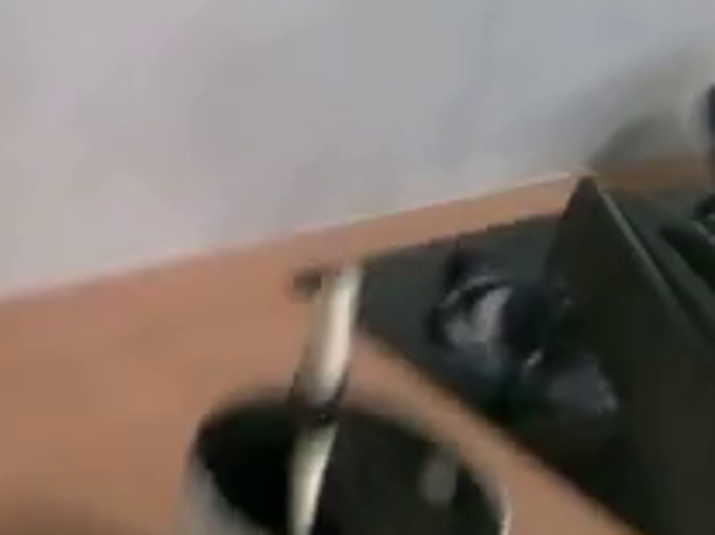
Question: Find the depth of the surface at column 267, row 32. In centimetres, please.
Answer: 104.3 centimetres

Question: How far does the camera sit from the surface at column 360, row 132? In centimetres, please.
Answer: 121.0 centimetres

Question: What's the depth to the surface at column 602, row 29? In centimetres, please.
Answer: 139.3 centimetres

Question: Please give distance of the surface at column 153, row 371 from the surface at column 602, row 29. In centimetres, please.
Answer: 74.9 centimetres

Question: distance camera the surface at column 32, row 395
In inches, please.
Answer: 32.6 inches

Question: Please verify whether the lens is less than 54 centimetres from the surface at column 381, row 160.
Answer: no

